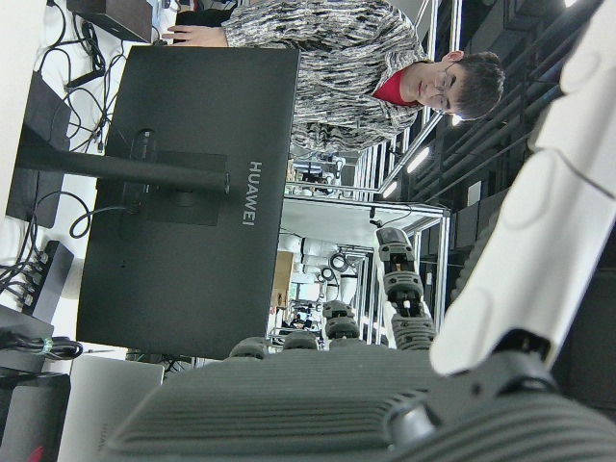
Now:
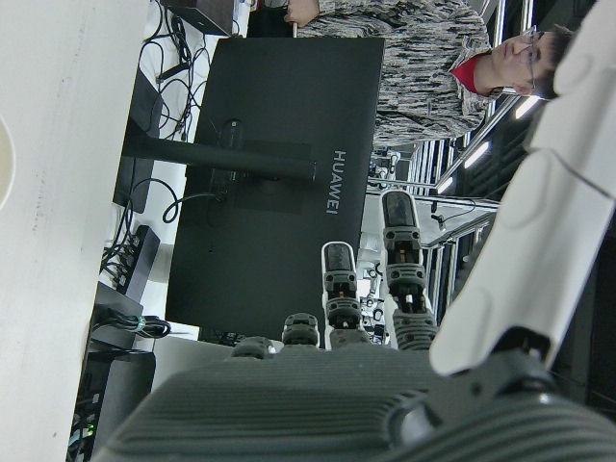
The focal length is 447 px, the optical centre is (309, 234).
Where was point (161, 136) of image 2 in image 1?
[71, 145]
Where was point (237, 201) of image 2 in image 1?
[150, 214]
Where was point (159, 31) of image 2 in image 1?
[64, 37]
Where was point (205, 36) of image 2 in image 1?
[123, 42]
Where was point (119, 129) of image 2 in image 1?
[10, 141]
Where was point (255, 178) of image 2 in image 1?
[169, 190]
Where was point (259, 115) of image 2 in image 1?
[173, 125]
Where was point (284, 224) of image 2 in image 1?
[199, 237]
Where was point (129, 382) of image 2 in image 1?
[38, 408]
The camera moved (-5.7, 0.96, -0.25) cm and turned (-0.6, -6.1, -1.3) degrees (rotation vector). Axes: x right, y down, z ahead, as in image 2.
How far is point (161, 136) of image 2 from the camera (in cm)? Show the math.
In image 1: (71, 145)
Lens distortion: small
Without the rotation = (71, 145) rotated by (0.6, 6.1, 1.3) degrees = (131, 140)
Parallax in x = 131 − 161 = -30 px
Pixels from centre = 131 − 309 = -178 px
Depth = (focal length × move right − pixels from centre × move ahead) / parallax = (447 × (-5.7) − (-178) × (-0.25)) / (-30) = (-2547.9 − 44.5) / (-30) = -2592.4 / (-30) = 86.4 cm
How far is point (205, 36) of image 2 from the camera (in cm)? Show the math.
In image 1: (123, 42)
Lens distortion: small
Without the rotation = (123, 42) rotated by (0.6, 6.1, 1.3) degrees = (180, 40)
Parallax in x = 180 − 205 = -25 px
Pixels from centre = 180 − 309 = -129 px
Depth = (focal length × move right − pixels from centre × move ahead) / parallax = (447 × (-5.7) − (-129) × (-0.25)) / (-25) = (-2547.9 − 32.25) / (-25) = -2580.15 / (-25) = 103.2 cm
